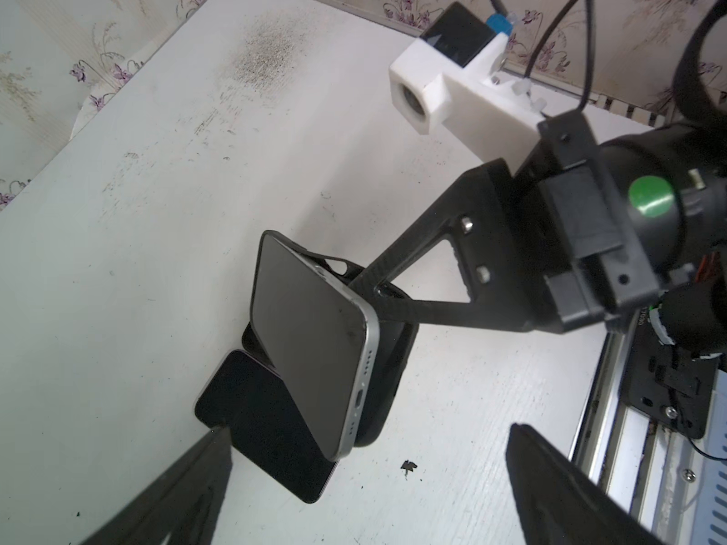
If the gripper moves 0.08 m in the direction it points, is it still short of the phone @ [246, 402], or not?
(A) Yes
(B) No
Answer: (A) Yes
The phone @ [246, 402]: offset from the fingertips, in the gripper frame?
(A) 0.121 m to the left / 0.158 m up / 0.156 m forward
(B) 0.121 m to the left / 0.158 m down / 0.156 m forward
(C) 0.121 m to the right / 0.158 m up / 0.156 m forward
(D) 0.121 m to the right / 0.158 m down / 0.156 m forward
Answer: (B) 0.121 m to the left / 0.158 m down / 0.156 m forward
